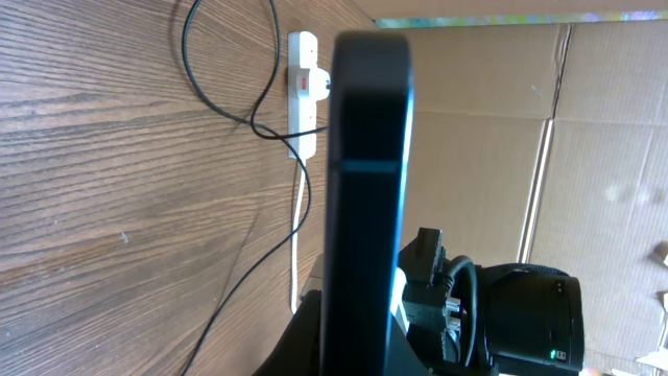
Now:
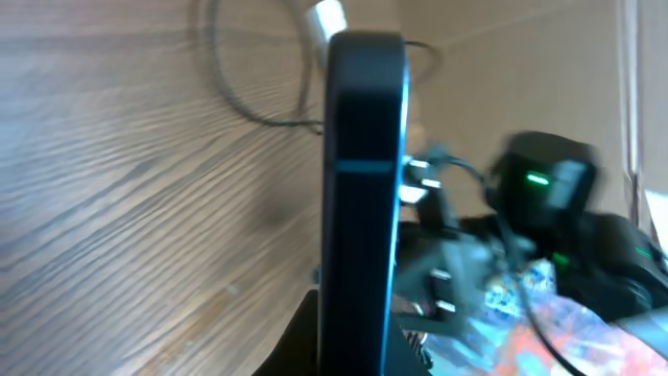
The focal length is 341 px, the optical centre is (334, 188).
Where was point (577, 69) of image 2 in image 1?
[502, 167]
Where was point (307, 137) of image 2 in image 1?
[250, 136]
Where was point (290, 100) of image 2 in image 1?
[245, 99]
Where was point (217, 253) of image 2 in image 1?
[123, 200]
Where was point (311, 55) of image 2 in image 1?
[279, 71]
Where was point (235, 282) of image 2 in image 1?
[130, 233]
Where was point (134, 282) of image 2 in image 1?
[29, 191]
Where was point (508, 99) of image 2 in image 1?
[443, 174]
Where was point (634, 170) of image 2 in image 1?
hidden
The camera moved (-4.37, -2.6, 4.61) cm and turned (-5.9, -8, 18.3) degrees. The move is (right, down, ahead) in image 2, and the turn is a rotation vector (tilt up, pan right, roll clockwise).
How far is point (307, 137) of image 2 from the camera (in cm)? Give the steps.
Same point in image 1: (250, 136)
Lens distortion: small
Without the rotation = (250, 136) rotated by (5.9, 8, -18.3) degrees = (280, 123)
Disparity in x = 280 - 307 = -27 px
Pixels from centre = 280 - 334 = -54 px
Depth = (focal length × move right - pixels from centre × move ahead) / disparity = (341 × (-4.37) - (-54) × 4.61) / (-27) = (-1490.17 - (-248.94)) / (-27) = -1241.23 / (-27) = 46.0 cm
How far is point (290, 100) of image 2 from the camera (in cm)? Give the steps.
Same point in image 1: (245, 99)
Lens distortion: small
Without the rotation = (245, 99) rotated by (5.9, 8, -18.3) degrees = (263, 90)
Disparity in x = 263 - 290 = -27 px
Pixels from centre = 263 - 334 = -71 px
Depth = (focal length × move right - pixels from centre × move ahead) / disparity = (341 × (-4.37) - (-71) × 4.61) / (-27) = (-1490.17 - (-327.31)) / (-27) = -1162.86 / (-27) = 43.1 cm
